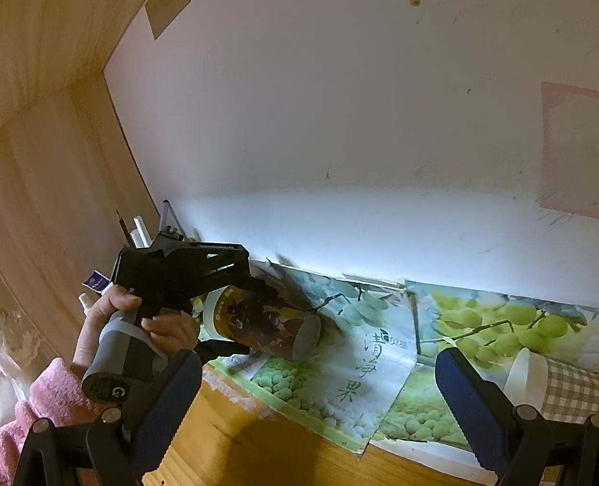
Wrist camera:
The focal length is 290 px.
Am I right that the spot at (x=180, y=73) is closer to the camera than the spot at (x=539, y=204), or not?
Answer:
nope
Tell me the distance from the viewpoint to the spot at (x=246, y=96). (Unit: cm)
Answer:
approximately 22 centimetres
Does the camera see the spot at (x=247, y=245) from a shorter distance than the spot at (x=292, y=382)?
Answer:
nope
What's the depth of the spot at (x=148, y=90) in this frame? (Unit: cm)
Answer:
approximately 30 centimetres
At what distance from the camera does the spot at (x=203, y=261) appear? (Unit: cm)
Answer:
approximately 25 centimetres
How far are the spot at (x=148, y=90) and the spot at (x=292, y=382) from each other? (Unit: cm)
Answer:
approximately 39 centimetres
Report the point-to-point distance between the spot at (x=246, y=96) and the spot at (x=203, y=261). (Unit: cm)
Answer:
approximately 15 centimetres
Not the pixel distance, the real one: how far is the spot at (x=180, y=73) from the spot at (x=539, y=204)? (Unit: cm)
Answer:
approximately 32 centimetres
